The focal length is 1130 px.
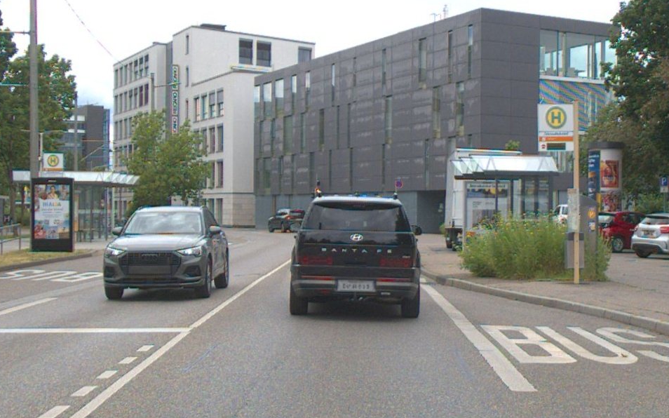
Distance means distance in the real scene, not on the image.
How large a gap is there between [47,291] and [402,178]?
45.3 m

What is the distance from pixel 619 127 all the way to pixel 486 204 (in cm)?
1922

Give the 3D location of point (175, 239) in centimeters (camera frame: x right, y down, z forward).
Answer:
(-283, 51, 2035)

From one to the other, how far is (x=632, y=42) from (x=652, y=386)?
118 feet

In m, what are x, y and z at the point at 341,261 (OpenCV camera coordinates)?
(0.10, 0.66, 15.00)

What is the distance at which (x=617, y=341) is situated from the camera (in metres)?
13.4

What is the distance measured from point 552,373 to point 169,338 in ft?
16.2

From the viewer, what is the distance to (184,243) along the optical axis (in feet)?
66.2

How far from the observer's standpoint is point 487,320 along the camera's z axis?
16.1 metres

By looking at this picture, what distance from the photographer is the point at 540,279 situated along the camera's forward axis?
23553 millimetres

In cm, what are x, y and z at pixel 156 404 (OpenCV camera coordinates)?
(-140, 147, 898)

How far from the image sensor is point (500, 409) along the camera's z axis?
8.65 m

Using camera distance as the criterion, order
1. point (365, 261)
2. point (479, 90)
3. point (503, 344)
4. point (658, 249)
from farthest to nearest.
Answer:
point (479, 90), point (658, 249), point (365, 261), point (503, 344)

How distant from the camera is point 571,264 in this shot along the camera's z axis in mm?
22608

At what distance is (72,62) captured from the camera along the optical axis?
2765 inches

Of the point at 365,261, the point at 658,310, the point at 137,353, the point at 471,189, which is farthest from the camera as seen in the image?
the point at 471,189

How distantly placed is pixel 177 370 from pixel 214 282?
9.99 m

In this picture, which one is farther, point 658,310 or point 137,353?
point 658,310

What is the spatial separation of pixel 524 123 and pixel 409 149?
32.1 ft

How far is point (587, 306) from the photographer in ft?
58.8

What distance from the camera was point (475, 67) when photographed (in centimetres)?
6877

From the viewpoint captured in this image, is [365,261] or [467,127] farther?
[467,127]

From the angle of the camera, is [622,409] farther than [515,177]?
No
